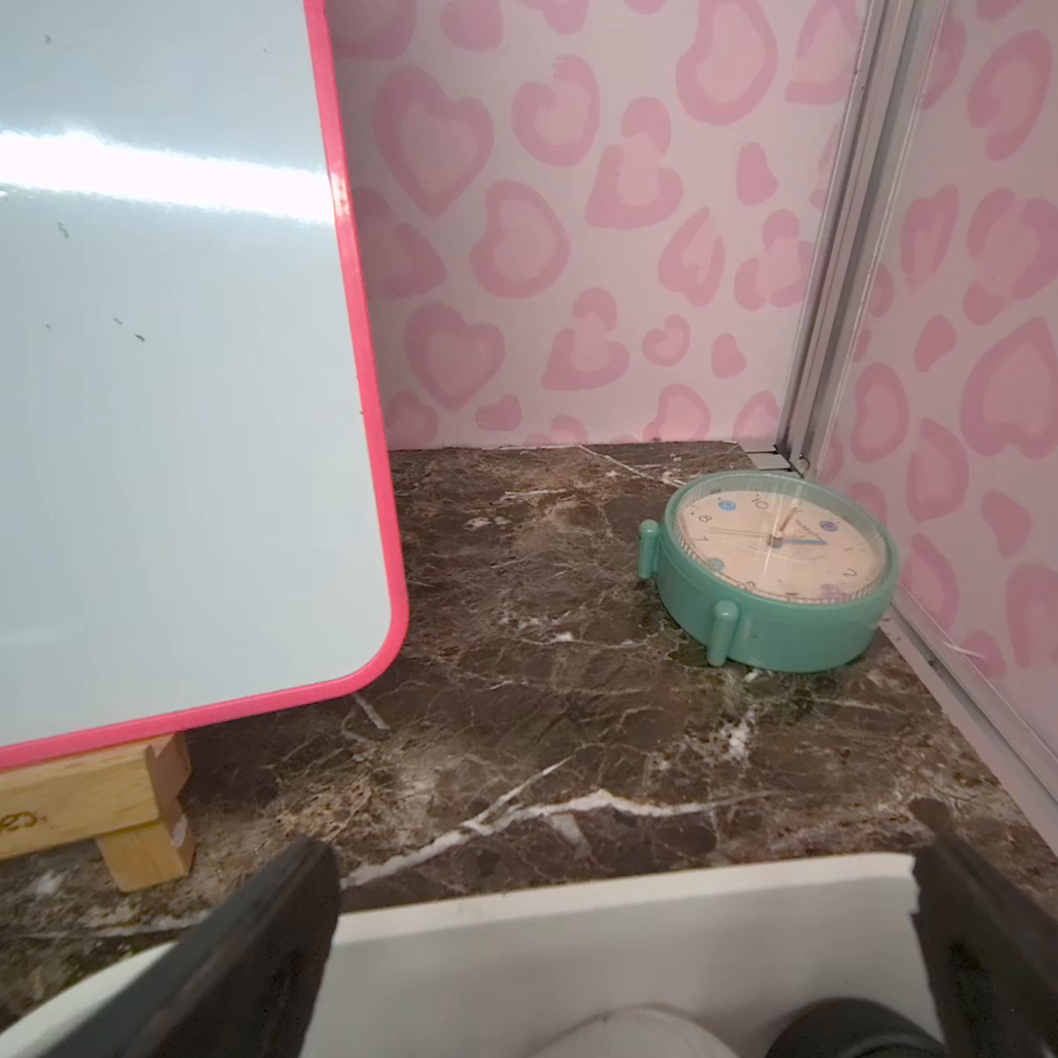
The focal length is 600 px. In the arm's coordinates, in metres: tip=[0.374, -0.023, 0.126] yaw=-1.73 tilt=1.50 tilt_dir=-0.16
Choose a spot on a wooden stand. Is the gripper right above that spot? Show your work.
Wooden stand: at (105, 795)
Where the gripper would land: below the picture
Error right in the picture: about -0.137 m
Error up in the picture: about 0.048 m
Picture right, in the arm's axes = (cos(yaw), sin(yaw)) = (cos(-1.73), sin(-1.73)) = (-0.159, -0.987)
Picture up, in the arm's axes = (-sin(yaw), cos(yaw)) = (0.987, -0.159)
Move = error right * picture right + error up * picture up = -0.137 * (-0.159, -0.987) + 0.048 * (0.987, -0.159) = (0.069, 0.128) m
Goal = tip + move = (0.374, -0.023) + (0.069, 0.128) = (0.443, 0.105) m
Distance to move = sqrt(0.069^2 + 0.128^2) = 0.145 m
Lined up (within 0.02 m)? 0.145 >= 0.02, so no
